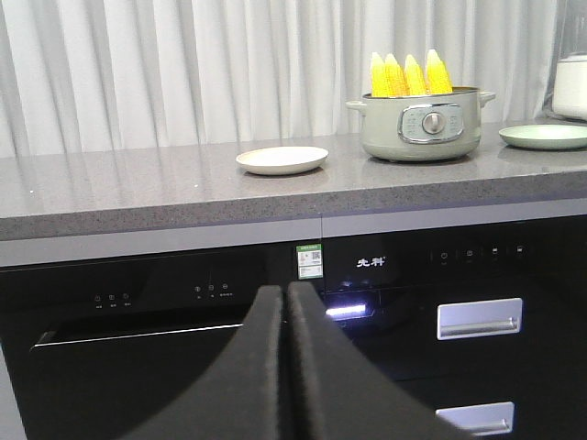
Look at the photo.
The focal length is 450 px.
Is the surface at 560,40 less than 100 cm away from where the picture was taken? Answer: No.
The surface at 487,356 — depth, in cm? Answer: Roughly 90.1 cm.
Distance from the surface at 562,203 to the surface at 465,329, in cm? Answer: Roughly 29.3 cm.
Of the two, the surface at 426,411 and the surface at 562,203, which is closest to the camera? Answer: The surface at 426,411.
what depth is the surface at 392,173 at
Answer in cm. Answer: Roughly 86.5 cm.
